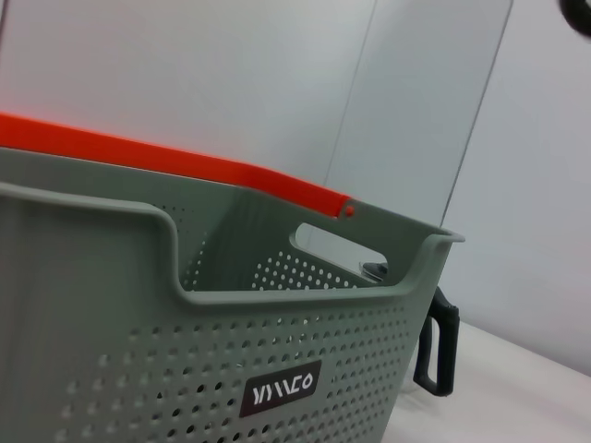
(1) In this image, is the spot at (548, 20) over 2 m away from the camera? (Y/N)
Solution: N
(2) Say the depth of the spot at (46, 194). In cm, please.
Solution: 18.5 cm, roughly.
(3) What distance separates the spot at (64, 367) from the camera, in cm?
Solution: Close to 21.1 cm.
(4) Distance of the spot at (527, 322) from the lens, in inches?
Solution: Maybe 36.4 in.
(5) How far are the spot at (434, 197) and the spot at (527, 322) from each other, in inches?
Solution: I get 9.9 in.
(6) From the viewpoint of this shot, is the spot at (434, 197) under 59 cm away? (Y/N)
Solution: N
